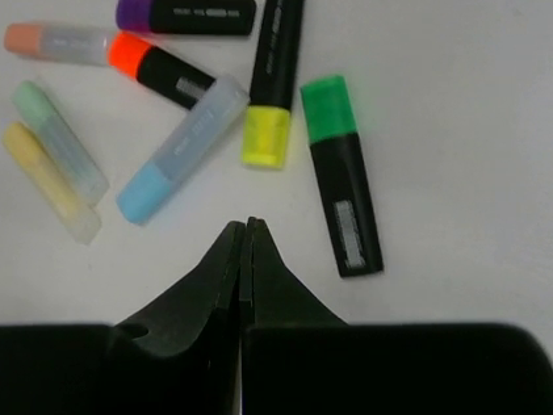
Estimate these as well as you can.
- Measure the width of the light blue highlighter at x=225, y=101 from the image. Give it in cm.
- My estimate is 2.3 cm.
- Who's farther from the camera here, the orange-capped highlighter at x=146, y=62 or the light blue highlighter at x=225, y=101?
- The orange-capped highlighter, it's more distant.
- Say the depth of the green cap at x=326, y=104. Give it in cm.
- I'd estimate 26.8 cm.
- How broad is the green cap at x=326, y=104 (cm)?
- The green cap at x=326, y=104: about 2.3 cm.
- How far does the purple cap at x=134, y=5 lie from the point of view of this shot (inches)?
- Looks like 13.6 in.
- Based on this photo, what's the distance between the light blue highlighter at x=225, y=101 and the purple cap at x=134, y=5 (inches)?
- Close to 4.4 in.
